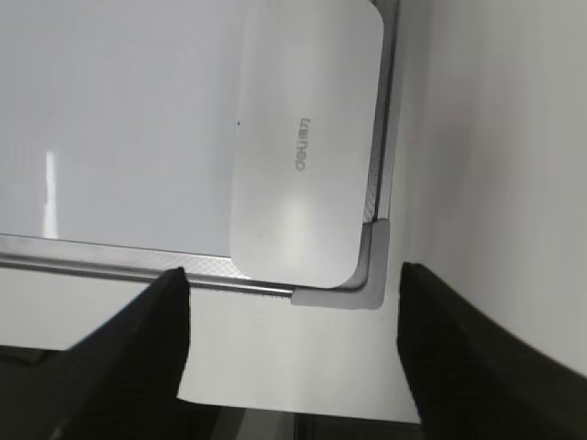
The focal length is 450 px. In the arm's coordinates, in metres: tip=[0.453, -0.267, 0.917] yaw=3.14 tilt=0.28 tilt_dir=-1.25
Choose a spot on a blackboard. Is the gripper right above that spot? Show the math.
Blackboard: at (120, 128)
Spot straight below the gripper: (305, 224)
Error right in the image ≈ -0.100 m
Error up in the image ≈ 0.046 m
Image right, in the arm's axes = (cos(yaw), sin(yaw)) = (cos(3.14), sin(3.14)) = (-1.000, 0.002)
Image up, in the arm's axes = (-sin(yaw), cos(yaw)) = (-0.002, -1.000)
Move = error right * image right + error up * image up = -0.100 * (-1.000, 0.002) + 0.046 * (-0.002, -1.000) = (0.100, -0.046) m
Target = tip + move = (0.453, -0.267) + (0.100, -0.046) = (0.553, -0.313) m
Length of the move = sqrt(0.100^2 + (-0.046)^2) = 0.110 m
Lined up (within 0.02 m)? 0.110 >= 0.02, so no
